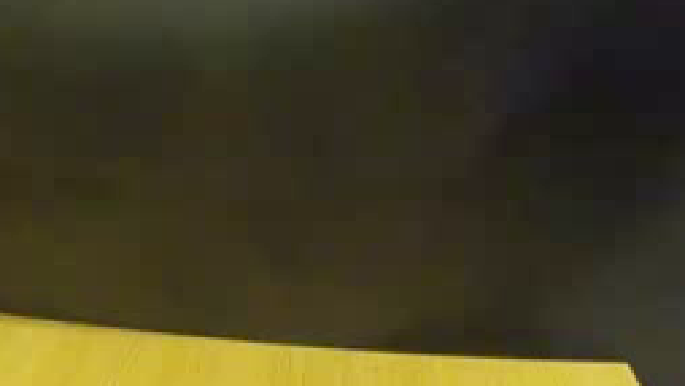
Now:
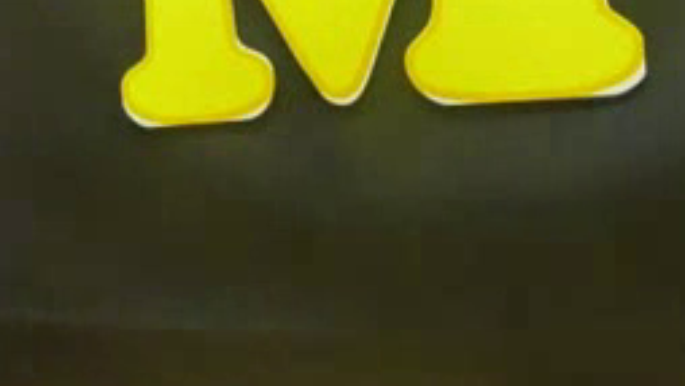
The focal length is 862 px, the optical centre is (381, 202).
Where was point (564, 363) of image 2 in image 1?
[188, 208]
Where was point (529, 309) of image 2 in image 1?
[157, 151]
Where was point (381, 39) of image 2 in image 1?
out of view
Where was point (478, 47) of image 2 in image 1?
out of view
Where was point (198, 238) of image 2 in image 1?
out of view
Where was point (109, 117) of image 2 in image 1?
out of view
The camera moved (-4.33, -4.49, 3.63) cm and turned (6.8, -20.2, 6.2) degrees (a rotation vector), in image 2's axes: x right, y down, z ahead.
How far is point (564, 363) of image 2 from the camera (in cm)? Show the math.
Same point in image 1: (188, 208)
Lens distortion: too large to triangulate
Depth: about 59.0 cm
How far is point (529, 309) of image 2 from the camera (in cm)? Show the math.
Same point in image 1: (157, 151)
Lens distortion: too large to triangulate
Depth: about 57.5 cm
